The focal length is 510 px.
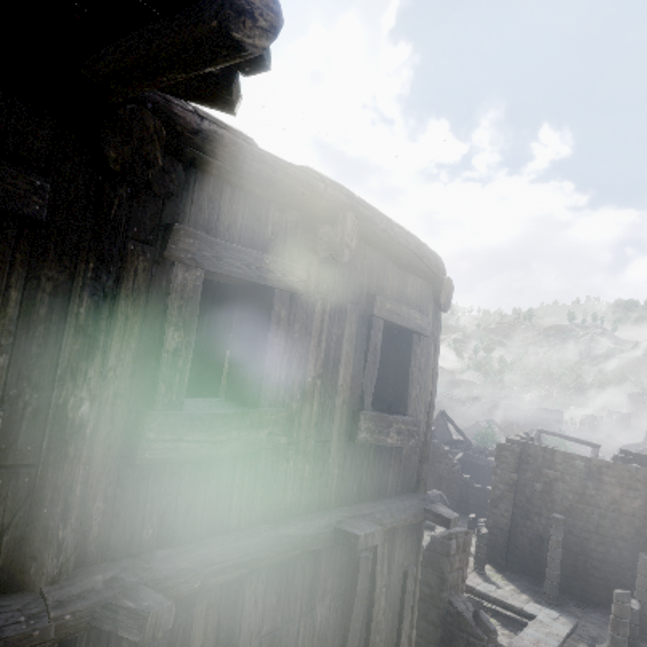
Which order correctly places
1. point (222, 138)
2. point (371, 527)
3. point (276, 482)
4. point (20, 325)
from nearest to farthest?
point (20, 325), point (222, 138), point (276, 482), point (371, 527)

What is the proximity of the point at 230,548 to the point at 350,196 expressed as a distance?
9.95ft

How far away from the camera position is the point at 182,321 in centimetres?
318

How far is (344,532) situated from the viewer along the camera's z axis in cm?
445

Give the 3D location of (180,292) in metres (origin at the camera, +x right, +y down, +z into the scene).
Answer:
(-0.91, -0.20, 3.17)

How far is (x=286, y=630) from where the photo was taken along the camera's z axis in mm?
4161

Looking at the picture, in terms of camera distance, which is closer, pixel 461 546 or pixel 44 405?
pixel 44 405

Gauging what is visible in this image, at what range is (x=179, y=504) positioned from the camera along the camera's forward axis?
328cm

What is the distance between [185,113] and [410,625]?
5.90 meters

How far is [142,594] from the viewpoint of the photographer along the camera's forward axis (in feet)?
9.18

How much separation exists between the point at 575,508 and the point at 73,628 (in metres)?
30.1

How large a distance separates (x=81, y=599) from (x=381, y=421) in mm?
3161

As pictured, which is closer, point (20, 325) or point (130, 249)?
point (20, 325)

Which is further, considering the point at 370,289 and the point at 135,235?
the point at 370,289

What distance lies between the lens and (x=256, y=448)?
3.73 meters

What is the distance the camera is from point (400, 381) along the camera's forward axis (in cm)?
577

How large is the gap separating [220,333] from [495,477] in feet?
90.5

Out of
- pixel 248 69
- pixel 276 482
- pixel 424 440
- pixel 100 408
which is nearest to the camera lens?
pixel 248 69

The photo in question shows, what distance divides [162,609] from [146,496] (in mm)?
629

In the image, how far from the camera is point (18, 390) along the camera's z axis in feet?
8.01

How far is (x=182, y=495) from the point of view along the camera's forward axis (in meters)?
3.30

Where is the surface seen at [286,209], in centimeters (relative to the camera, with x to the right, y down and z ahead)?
(-30, -91, 403)

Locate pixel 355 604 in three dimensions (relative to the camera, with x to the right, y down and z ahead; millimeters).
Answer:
(278, 2588, 4875)
